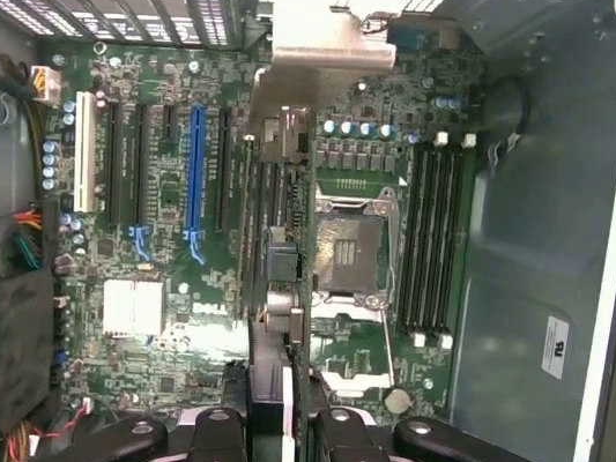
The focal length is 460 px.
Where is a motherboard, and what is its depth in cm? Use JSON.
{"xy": [155, 177], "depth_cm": 33.9}
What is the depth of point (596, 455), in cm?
20.3
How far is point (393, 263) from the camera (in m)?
0.341
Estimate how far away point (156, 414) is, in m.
0.360
